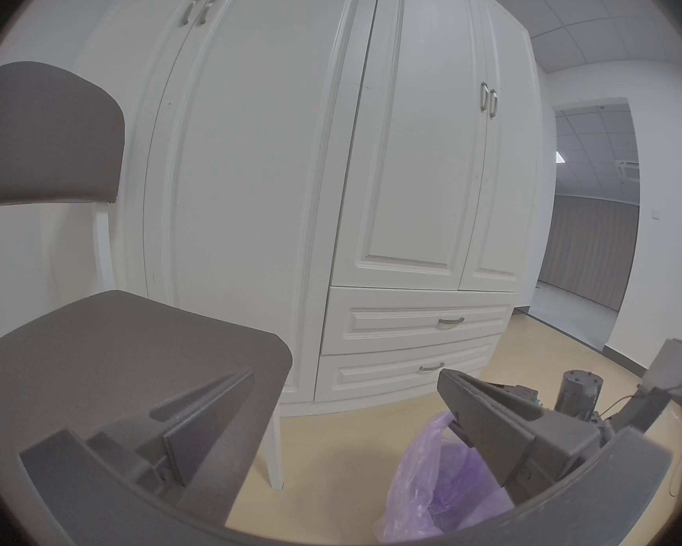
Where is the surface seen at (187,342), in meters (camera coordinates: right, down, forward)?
(-0.159, 0.072, 0.177)

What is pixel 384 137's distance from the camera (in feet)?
1.26

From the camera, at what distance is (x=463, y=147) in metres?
0.44

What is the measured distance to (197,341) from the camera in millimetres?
185

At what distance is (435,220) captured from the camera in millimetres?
478

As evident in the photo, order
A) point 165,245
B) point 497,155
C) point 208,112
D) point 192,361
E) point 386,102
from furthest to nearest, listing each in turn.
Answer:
1. point 497,155
2. point 386,102
3. point 165,245
4. point 208,112
5. point 192,361

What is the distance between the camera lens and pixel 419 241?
1.579 feet

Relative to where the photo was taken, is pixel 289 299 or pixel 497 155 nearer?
pixel 289 299

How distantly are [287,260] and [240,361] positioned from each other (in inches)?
9.88

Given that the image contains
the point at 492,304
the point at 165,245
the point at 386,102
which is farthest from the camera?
the point at 492,304

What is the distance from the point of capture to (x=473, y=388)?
68mm

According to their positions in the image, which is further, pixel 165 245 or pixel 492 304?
pixel 492 304

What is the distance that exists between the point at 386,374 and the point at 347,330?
0.769ft

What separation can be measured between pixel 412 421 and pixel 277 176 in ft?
2.64

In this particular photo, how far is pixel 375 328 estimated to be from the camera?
513mm

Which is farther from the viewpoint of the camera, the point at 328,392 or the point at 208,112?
the point at 328,392

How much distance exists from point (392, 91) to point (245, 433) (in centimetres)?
60.0

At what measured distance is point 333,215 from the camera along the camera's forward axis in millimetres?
405

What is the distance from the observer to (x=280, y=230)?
386 mm

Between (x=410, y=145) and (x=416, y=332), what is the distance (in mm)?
491

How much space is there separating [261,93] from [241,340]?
1.406 feet

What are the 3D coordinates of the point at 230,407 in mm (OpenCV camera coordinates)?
(-46, 55, 69)

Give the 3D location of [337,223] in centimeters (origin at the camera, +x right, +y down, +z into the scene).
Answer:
(-0.7, -10.3, 41.8)
